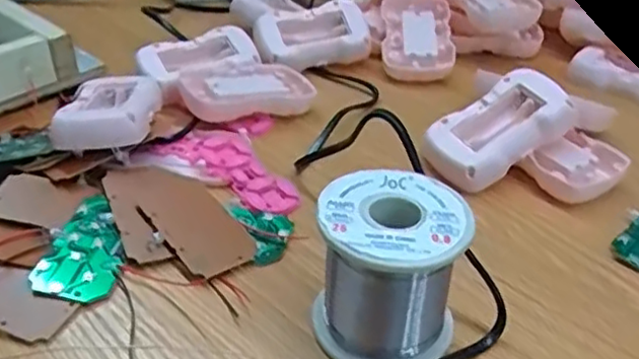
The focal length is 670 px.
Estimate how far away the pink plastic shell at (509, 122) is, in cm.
40.0
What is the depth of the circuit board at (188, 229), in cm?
35.8
